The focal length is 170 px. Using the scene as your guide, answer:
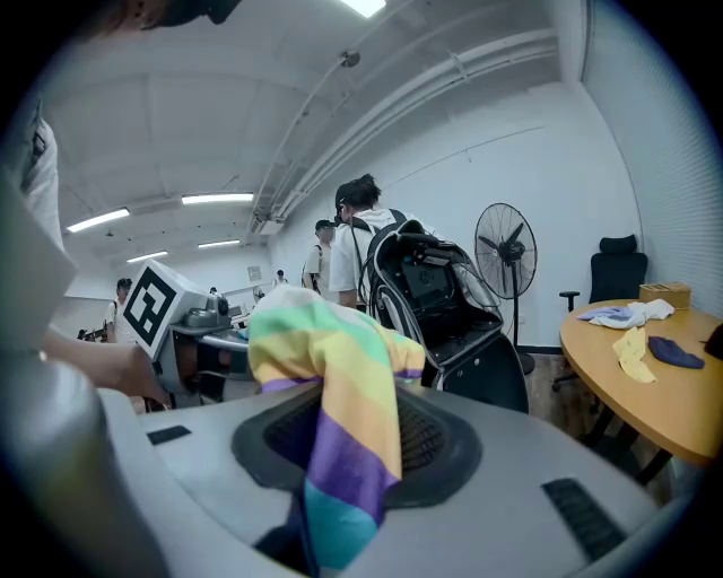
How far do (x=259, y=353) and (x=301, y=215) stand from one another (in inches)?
167.37

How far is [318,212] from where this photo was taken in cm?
318.4

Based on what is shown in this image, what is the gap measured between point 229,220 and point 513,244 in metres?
5.849

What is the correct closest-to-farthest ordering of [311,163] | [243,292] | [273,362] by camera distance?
[273,362]
[311,163]
[243,292]

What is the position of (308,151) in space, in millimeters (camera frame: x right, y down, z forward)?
(-920, -2528, 2459)

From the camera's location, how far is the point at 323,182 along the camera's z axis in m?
2.898

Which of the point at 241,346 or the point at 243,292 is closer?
the point at 241,346

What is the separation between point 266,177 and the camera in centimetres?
227.3

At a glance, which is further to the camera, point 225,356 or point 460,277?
point 460,277

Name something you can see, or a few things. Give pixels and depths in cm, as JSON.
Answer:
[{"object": "cloth", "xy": [338, 384], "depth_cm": 8.5}]

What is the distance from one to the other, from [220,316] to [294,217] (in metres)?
4.495

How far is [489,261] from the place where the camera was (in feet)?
4.277

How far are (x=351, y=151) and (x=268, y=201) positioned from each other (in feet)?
9.246

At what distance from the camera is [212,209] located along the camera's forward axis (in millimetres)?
3086

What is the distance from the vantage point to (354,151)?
6.130ft

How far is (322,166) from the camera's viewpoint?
2149mm

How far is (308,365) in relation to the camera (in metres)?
0.097

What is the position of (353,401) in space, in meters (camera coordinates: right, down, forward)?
(-0.004, 0.058, 0.082)
